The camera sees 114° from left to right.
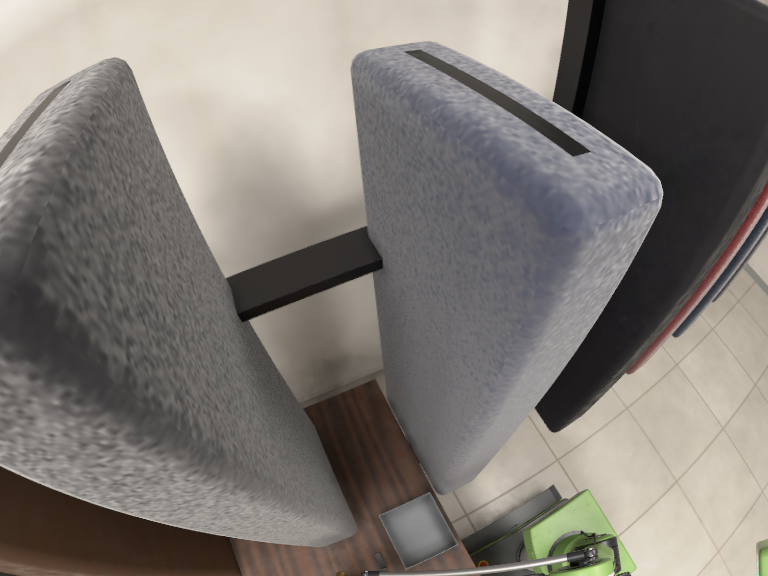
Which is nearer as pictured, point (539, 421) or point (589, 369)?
point (589, 369)

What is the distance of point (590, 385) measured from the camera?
1.00 m

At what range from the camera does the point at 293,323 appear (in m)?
1.64

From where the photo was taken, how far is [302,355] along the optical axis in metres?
1.84

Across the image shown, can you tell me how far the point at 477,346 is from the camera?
45.7cm

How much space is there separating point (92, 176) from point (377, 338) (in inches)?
73.33

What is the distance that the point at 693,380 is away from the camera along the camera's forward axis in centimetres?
204.6

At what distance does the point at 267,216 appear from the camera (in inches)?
47.01

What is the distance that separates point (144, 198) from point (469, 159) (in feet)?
1.02

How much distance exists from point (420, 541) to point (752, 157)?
1295 millimetres

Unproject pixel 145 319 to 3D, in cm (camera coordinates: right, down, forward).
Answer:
(-17.1, 2.3, 24.0)

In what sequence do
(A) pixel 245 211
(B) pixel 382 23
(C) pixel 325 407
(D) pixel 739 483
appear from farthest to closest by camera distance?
(D) pixel 739 483 > (C) pixel 325 407 > (A) pixel 245 211 > (B) pixel 382 23

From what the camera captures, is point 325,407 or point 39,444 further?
point 325,407

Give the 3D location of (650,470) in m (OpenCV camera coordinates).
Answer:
(1.585, 1.085, 1.735)

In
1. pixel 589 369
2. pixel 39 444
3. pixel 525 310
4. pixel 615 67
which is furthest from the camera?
pixel 589 369

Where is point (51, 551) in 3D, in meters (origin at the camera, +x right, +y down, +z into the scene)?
(-0.527, 0.418, 0.344)

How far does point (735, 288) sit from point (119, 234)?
13.392 feet

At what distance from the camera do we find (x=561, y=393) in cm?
115.9

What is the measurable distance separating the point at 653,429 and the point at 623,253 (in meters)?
2.34

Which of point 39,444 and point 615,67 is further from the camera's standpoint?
point 615,67

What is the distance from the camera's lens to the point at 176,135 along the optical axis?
0.87 metres

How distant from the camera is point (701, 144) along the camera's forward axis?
0.46 metres

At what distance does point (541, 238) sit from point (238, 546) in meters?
1.34
